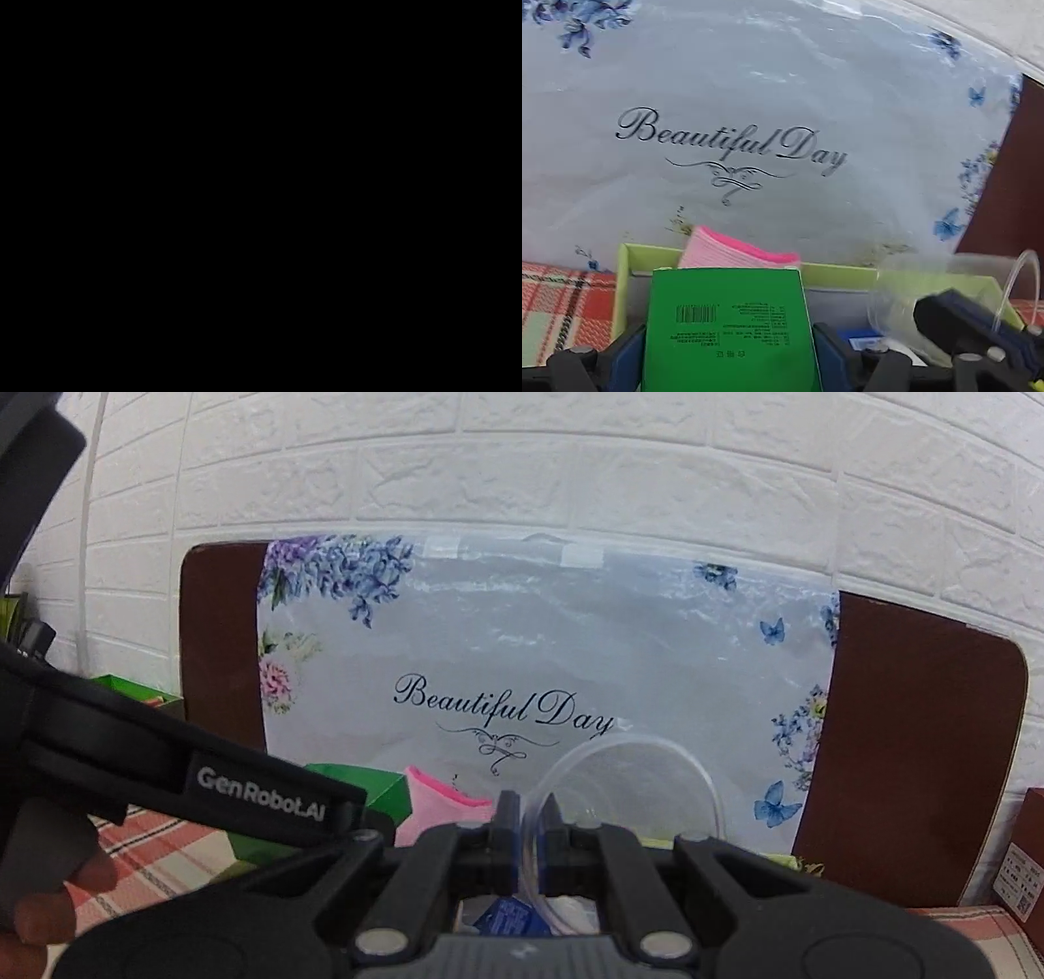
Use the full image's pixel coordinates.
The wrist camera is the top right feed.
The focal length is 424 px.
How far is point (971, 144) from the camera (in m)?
0.329
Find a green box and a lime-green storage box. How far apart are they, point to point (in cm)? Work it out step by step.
Green box: at (729, 344), depth ≈ 13.3 cm
Lime-green storage box: at (624, 293), depth ≈ 21.8 cm
Difference across the image ≈ 5.6 cm
Depth difference = 21.8 − 13.3 = 8.5 cm
Total distance = √(difference across the image² + depth difference²) = √(5.6² + 8.5²) = 10.2 cm
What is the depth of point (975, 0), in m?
0.278
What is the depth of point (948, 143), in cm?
32.6
